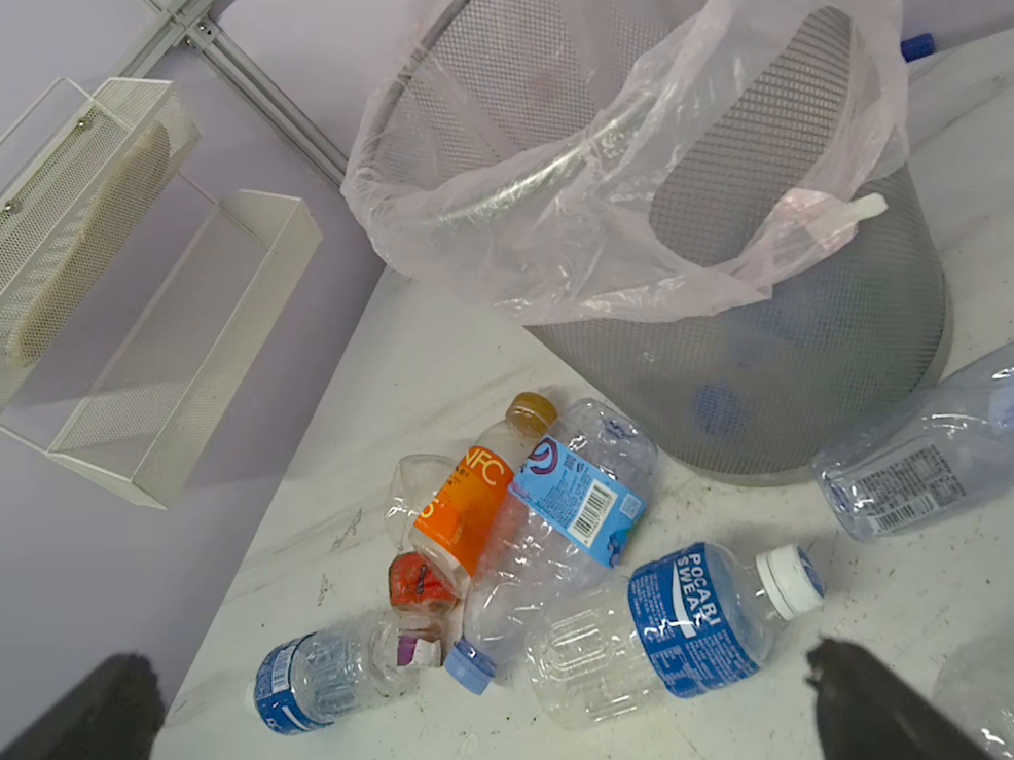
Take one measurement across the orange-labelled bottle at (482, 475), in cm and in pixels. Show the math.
Physical size ~ 15.0 cm
Opposite edges: (433, 566), (528, 392)
Apparent size = sqrt((528 - 433)**2 + (566 - 392)**2) = 198 px
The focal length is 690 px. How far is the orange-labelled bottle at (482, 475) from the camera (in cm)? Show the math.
Depth = focal length * physical size / apparent size = 690 * 15.0 / 198 = 52.3 cm
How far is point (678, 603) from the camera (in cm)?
35.7
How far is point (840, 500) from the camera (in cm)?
35.3
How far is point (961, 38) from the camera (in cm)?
56.6
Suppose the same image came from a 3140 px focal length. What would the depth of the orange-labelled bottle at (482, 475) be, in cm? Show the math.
Depth = focal length * physical size / apparent size = 3140 * 15.0 / 198 = 237.9 cm
